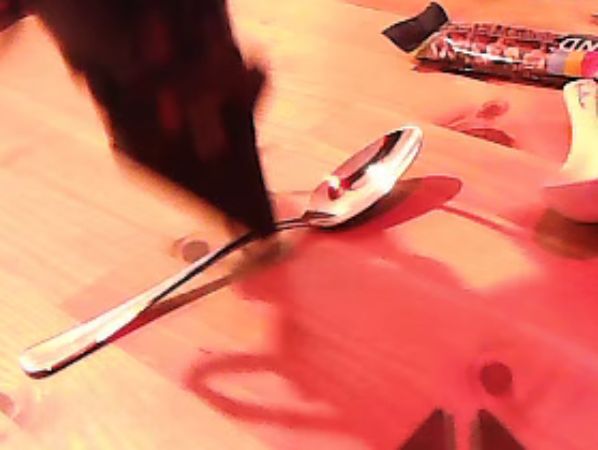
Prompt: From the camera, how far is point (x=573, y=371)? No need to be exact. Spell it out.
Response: three hundred twenty-six millimetres

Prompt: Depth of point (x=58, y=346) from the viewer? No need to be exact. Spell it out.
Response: four hundred ten millimetres

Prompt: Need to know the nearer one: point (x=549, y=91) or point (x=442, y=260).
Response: point (x=442, y=260)

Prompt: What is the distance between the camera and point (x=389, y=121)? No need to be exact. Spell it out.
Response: five hundred four millimetres

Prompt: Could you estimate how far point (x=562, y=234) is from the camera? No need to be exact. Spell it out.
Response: three hundred ninety millimetres

